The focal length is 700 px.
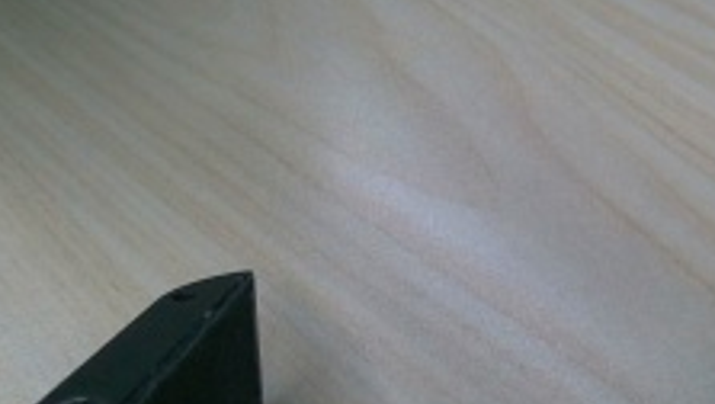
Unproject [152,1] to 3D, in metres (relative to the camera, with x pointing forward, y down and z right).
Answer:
(0.158, -0.042, -0.042)

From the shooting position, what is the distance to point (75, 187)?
0.13 meters

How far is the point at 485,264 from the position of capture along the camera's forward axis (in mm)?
113

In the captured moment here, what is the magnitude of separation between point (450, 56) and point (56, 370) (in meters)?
0.09

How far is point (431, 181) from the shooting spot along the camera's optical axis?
0.12m

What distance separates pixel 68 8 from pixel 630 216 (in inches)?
4.84

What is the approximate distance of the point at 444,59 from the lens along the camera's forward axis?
0.458 feet

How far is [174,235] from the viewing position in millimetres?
124

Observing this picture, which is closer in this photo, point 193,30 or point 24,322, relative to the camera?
point 24,322

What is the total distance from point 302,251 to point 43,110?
0.06 m

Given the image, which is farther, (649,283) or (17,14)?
(17,14)

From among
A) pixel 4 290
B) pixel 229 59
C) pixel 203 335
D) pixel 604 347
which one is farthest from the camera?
pixel 229 59

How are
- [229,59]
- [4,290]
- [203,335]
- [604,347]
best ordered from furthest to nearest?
[229,59] > [4,290] > [604,347] > [203,335]

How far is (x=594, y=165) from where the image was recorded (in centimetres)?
12.1

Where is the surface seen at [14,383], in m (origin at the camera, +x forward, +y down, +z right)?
(0.113, 0.028, -0.052)

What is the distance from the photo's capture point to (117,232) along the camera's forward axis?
0.13 metres

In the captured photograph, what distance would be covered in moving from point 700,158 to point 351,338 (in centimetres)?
7.0

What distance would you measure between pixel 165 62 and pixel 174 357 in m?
0.09

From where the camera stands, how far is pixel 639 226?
11.3 cm

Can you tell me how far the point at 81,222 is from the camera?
128mm

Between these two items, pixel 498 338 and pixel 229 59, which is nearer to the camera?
pixel 498 338

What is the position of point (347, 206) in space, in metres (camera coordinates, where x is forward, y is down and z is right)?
(0.123, 0.001, -0.001)
